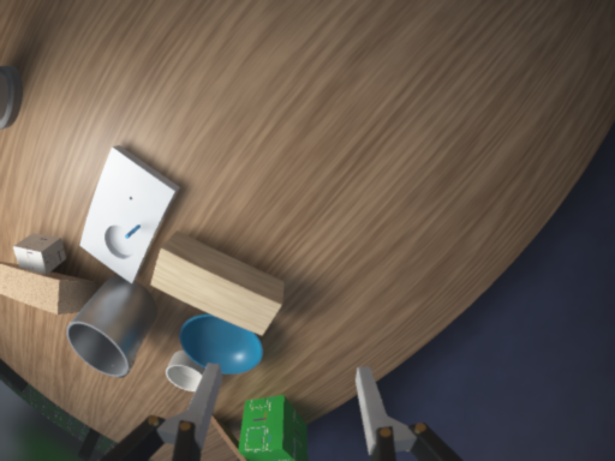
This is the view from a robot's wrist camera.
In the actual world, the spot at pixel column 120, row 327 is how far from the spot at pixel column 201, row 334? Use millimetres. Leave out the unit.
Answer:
118
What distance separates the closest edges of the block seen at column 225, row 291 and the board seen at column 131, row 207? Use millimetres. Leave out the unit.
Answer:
19
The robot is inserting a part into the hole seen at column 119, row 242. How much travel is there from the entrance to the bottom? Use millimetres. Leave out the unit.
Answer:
10
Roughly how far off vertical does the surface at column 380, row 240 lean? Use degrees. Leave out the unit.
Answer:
90
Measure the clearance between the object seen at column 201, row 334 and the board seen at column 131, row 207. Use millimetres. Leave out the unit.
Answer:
83
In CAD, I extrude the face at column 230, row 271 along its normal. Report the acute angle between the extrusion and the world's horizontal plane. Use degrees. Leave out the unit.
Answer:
0
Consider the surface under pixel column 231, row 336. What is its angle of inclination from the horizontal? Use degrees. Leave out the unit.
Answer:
0
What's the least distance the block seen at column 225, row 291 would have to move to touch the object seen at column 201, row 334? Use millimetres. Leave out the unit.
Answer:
8
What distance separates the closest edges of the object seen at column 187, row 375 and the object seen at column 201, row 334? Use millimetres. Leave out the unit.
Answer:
13
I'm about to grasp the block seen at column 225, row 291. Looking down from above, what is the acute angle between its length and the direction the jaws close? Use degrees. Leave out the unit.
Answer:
28
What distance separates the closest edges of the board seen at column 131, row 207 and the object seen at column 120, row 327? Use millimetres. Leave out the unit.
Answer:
5
